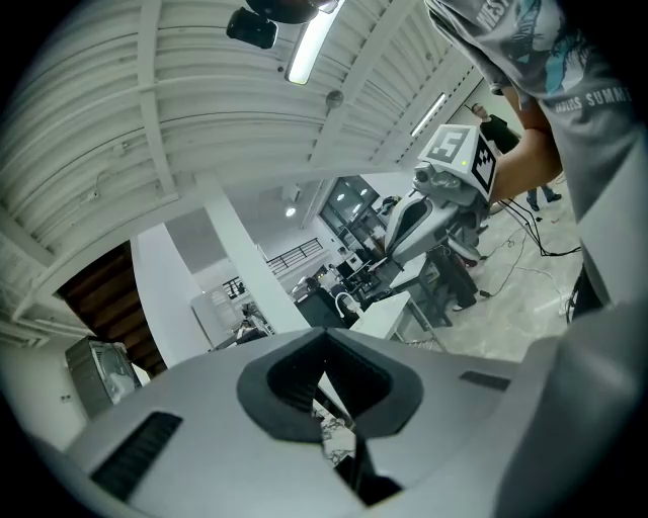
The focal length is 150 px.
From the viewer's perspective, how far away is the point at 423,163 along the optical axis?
6.50 inches

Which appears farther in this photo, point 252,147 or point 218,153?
point 252,147

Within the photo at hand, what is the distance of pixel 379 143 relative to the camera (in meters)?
2.73

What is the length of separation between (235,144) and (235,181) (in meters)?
0.39

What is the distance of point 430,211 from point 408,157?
529.4 centimetres

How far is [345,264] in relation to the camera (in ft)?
14.61

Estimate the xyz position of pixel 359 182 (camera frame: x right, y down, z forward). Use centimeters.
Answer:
(124.8, -253.9, 489.8)

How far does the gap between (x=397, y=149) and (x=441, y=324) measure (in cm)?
416.4

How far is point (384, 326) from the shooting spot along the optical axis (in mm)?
980

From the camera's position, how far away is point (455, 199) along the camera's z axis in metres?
0.14

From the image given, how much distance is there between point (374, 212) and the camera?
5052 millimetres

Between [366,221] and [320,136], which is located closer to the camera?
[320,136]

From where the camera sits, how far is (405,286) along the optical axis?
1.58 metres

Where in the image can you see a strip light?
(310, 46)

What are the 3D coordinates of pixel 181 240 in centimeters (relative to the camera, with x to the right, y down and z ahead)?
(-332.5, -36.7, 280.3)

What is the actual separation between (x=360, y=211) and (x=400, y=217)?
5.18 metres

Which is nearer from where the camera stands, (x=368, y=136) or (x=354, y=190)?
(x=368, y=136)

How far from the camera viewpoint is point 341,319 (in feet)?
5.50
